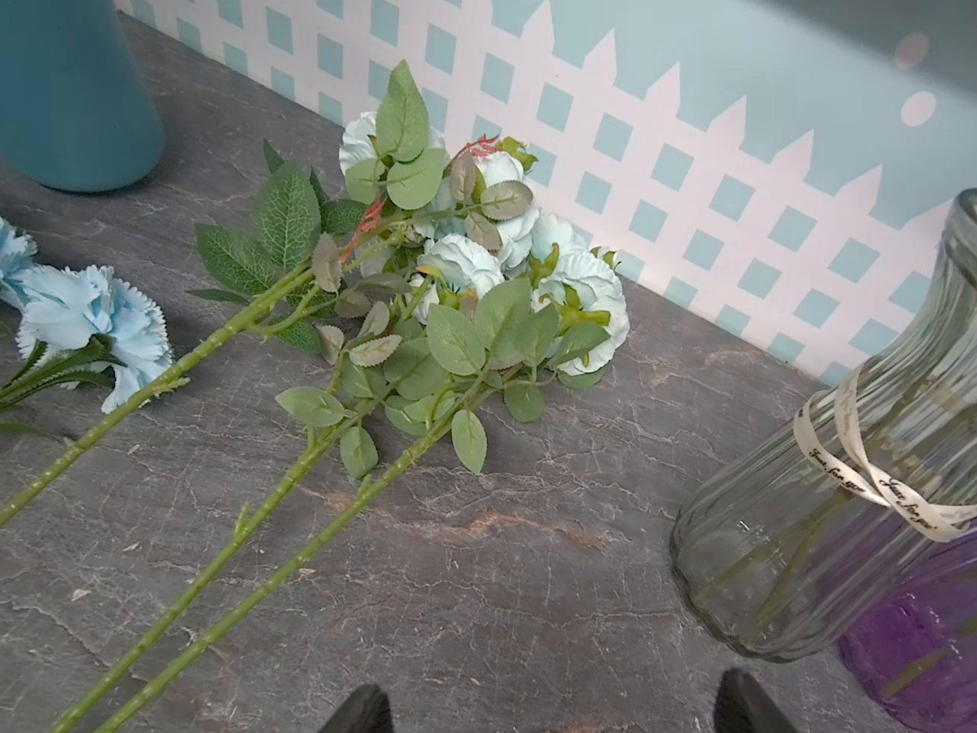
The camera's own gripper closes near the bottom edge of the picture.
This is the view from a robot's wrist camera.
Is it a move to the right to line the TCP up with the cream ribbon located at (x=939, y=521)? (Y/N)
Y
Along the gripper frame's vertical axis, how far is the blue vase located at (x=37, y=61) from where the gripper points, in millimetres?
up: 137
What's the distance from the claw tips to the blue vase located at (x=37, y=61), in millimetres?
418
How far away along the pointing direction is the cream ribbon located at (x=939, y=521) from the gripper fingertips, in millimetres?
104
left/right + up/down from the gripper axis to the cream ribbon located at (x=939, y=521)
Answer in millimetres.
right: 155 / down: 29
